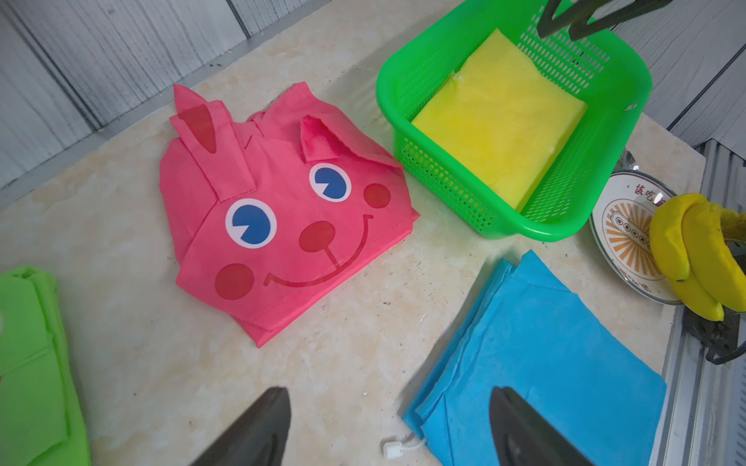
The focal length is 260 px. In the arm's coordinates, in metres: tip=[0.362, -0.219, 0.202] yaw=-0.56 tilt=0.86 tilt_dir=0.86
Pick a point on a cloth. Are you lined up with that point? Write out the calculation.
Cloth: at (286, 195)
Where the gripper would land, going straight down: (350, 369)
Offset right in the picture ~ -0.080 m
Offset up in the picture ~ 0.172 m
Picture right, in the arm's axes = (cos(yaw), sin(yaw)) = (cos(-0.56), sin(-0.56)) = (0.847, -0.531)
Picture up, in the arm's axes = (-sin(yaw), cos(yaw)) = (0.531, 0.847)
Move = offset right * picture right + offset up * picture up = -0.080 * (0.847, -0.531) + 0.172 * (0.531, 0.847) = (0.024, 0.188) m
Goal = tip + move = (0.362, -0.219) + (0.024, 0.188) = (0.386, -0.031) m
Distance to move = sqrt(0.024**2 + 0.188**2) = 0.190 m
Lined up (within 0.02 m)? 0.190 >= 0.02, so no
